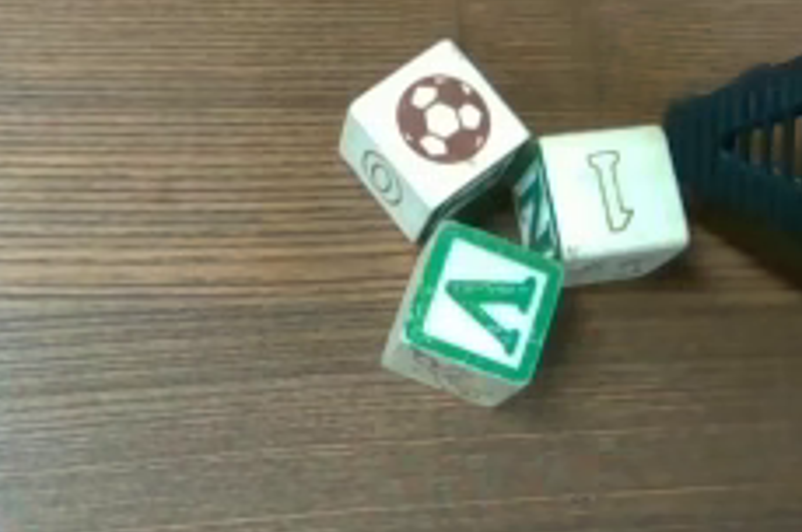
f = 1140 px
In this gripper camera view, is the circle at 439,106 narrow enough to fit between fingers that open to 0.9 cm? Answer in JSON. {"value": false}
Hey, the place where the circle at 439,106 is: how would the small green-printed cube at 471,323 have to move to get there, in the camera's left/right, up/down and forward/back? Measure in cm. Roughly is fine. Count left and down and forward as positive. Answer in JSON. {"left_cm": 1, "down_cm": -5, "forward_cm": 1}
